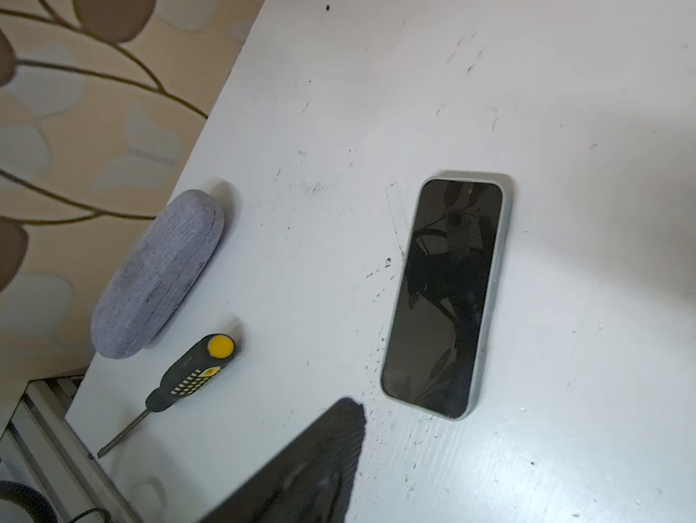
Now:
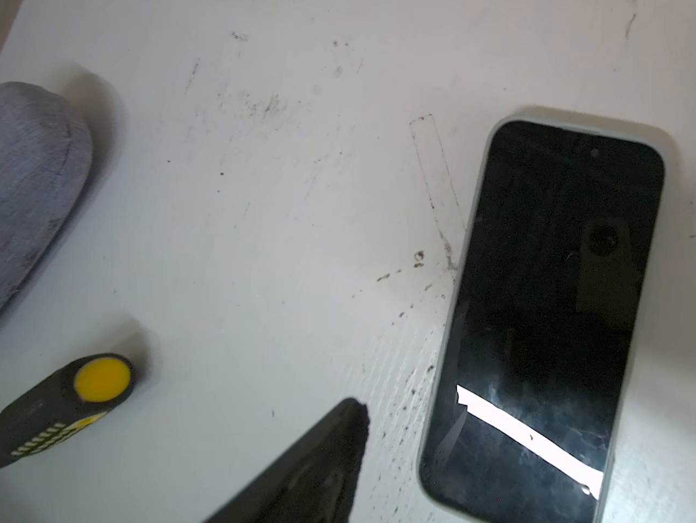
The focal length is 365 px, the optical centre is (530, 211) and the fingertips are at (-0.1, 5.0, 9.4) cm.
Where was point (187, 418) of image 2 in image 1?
[262, 372]
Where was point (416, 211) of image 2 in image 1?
[387, 236]
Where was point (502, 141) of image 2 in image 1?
[426, 192]
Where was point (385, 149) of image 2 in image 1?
[372, 203]
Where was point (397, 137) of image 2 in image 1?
[379, 197]
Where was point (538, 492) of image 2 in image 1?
[442, 385]
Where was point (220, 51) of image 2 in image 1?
[292, 161]
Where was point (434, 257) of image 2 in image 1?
[396, 260]
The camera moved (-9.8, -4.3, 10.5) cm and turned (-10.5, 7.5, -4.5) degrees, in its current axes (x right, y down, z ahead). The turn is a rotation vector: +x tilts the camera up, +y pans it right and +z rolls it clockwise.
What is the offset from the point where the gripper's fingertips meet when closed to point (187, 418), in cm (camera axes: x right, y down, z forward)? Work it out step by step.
Match in image 1: (262, 372)
Lens distortion: small
Without the rotation = (262, 372) rotated by (10.5, -7.5, 4.5) degrees = (190, 287)
Disparity in y = 287 − 418 = -131 px
Pixels from centre = 287 − 211 = 76 px
Depth = (focal length × move down − pixels from centre × move ahead) / disparity = (365 × (-4.3) − 76 × 10.5) / (-131) = (-1569.5 − 798) / (-131) = -2367.5 / (-131) = 18.1 cm
Right of the camera ≈ -17.1 cm
Down from the camera ≈ 9.6 cm
From the fingertips = (right, down, depth) − fingertips = (-17.1, 9.6, 18.1) − (-0.1, 5.0, 9.4) = (-17.0, 4.6, 8.7) cm
Would closing now pinch that exact spot? no
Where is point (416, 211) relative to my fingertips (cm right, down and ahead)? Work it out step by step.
Match in image 1: (387, 236)
Lens distortion: small
Without the rotation = (387, 236) rotated by (10.5, -7.5, 4.5) degrees = (328, 154)
Disparity in x = 328 − 416 = -88 px
Pixels from centre = 328 − 530 = -202 px
Depth = (focal length × move right − pixels from centre × move ahead) / disparity = (365 × (-9.8) − (-202) × 10.5) / (-88) = (-3577 − (-2121)) / (-88) = -1456 / (-88) = 16.5 cm
Right of the camera = (x − centre x) × depth / focal length = (416 − 530) × 16.5 / 365 = -5.2 cm
Down from the camera = (y − centre y) × depth / focal length = (211 − 211) × 16.5 / 365 = 0.0 cm
From the fingertips = (right, down, depth) − fingertips = (-5.2, 0.0, 16.5) − (-0.1, 5.0, 9.4) = (-5.1, -5.0, 7.1) cm
Would closing now pinch that exact spot? no
